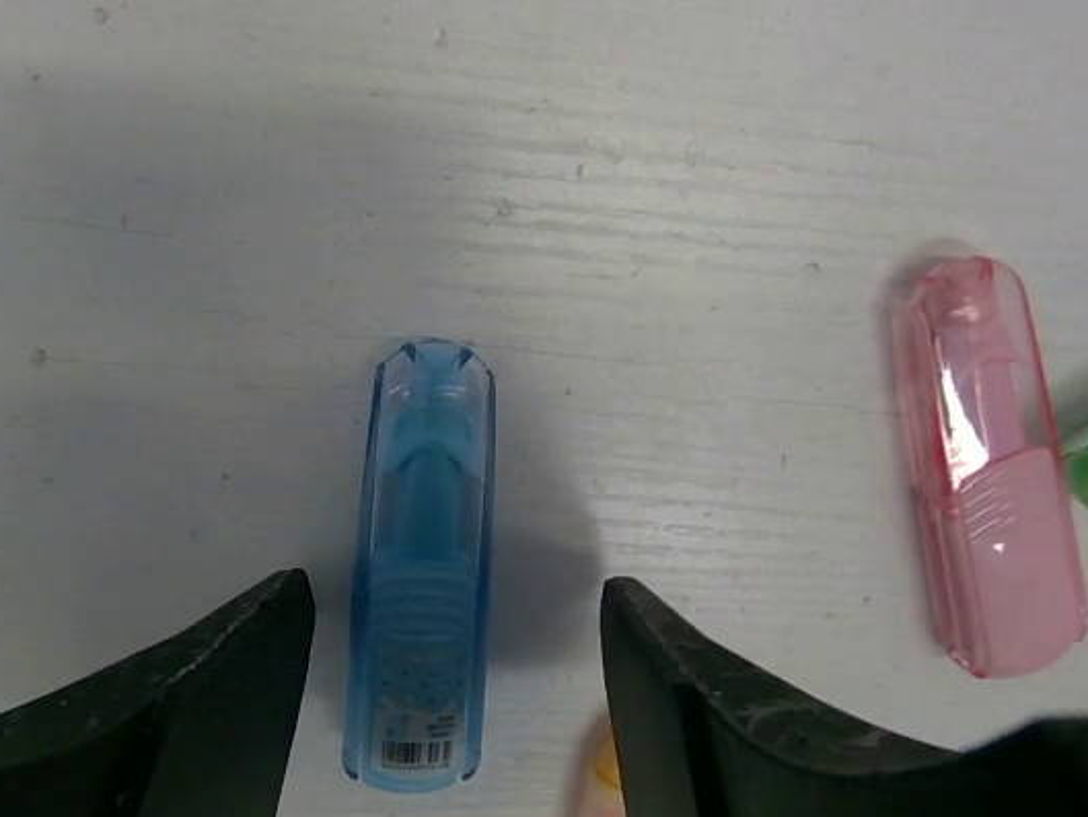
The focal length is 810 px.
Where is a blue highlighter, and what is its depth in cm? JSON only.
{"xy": [412, 731], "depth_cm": 14.7}
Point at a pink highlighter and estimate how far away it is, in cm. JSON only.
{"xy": [998, 536], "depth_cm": 15.1}
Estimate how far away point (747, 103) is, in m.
0.134
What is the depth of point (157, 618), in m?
0.151
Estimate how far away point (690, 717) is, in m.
0.084
